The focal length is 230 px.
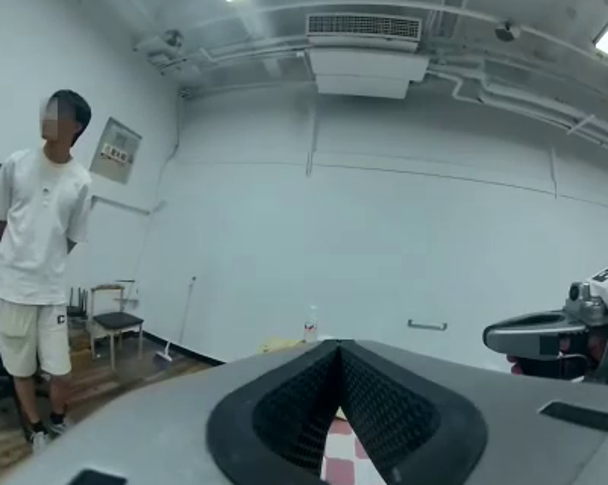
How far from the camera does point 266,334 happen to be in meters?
2.050

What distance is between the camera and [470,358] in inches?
62.05

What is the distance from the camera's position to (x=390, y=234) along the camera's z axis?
6.188 ft

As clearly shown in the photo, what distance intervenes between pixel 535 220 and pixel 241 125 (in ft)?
10.578

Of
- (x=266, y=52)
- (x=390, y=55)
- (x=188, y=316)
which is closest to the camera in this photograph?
(x=390, y=55)

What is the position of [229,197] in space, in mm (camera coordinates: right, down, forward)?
(-763, -449, 2293)

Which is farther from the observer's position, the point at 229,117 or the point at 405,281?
the point at 229,117

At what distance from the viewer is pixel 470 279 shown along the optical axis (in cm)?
166.6

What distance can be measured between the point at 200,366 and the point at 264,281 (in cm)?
111.6

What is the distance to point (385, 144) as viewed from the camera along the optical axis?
1993mm

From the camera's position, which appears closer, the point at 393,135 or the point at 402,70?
the point at 402,70

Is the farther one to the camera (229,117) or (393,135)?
(229,117)

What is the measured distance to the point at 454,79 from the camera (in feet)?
4.512

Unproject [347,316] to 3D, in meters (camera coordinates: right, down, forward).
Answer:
(0.364, 0.631, 1.889)

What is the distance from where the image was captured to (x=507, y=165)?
168.0cm

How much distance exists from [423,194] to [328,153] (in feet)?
3.222

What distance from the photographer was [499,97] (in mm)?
1337

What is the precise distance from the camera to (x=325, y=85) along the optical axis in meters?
1.872

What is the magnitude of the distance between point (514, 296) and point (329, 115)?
2507 mm

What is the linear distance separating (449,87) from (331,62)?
1401 millimetres

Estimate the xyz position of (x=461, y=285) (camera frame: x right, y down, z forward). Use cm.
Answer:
(133.1, 38.9, 168.1)

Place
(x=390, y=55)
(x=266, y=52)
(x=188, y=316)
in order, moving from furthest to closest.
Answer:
(x=188, y=316)
(x=266, y=52)
(x=390, y=55)

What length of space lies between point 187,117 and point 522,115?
4.011 metres
